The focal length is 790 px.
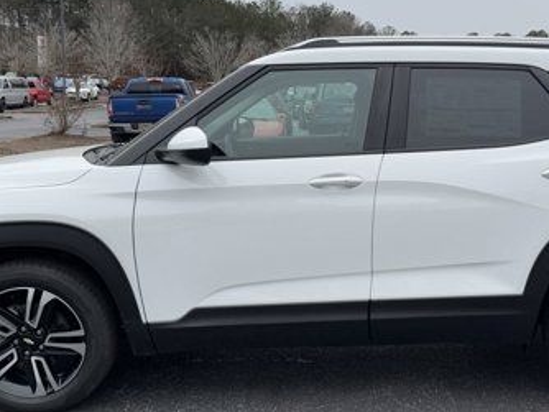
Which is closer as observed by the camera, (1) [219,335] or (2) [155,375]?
(1) [219,335]

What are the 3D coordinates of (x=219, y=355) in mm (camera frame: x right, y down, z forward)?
(-330, 903, 4768)

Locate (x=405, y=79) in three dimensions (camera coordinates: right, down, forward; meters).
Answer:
(0.64, -0.62, 3.83)

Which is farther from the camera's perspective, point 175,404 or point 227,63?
point 227,63

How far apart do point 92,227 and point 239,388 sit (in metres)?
1.21

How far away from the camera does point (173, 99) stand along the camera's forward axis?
1763cm

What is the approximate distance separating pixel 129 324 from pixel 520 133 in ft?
6.87

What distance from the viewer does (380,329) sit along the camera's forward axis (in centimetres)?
377

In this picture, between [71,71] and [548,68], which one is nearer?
[548,68]

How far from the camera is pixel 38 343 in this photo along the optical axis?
3.90 meters

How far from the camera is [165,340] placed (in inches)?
150

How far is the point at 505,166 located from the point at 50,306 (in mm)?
2283

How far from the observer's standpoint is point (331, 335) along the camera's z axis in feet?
12.4

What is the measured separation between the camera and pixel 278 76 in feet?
12.7

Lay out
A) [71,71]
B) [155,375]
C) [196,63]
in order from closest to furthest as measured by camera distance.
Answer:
[155,375]
[71,71]
[196,63]

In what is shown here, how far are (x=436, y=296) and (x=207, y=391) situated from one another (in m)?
1.34

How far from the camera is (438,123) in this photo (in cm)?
378

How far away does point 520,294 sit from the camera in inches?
147

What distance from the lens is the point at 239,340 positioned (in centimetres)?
380

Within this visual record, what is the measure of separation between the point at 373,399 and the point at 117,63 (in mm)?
51565

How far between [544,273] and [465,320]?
443mm

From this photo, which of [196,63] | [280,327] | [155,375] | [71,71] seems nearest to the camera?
[280,327]

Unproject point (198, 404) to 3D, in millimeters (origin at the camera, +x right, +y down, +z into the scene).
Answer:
(-388, 1016, 4037)
